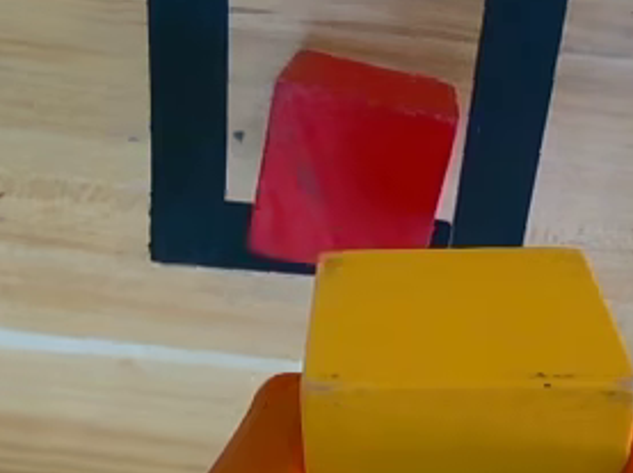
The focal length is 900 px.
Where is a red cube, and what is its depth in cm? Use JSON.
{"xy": [357, 147], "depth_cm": 19.2}
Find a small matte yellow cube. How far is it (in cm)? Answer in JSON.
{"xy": [469, 394], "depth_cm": 11.1}
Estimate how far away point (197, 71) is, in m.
0.226
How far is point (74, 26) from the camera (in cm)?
22.1
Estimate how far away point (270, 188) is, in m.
0.198
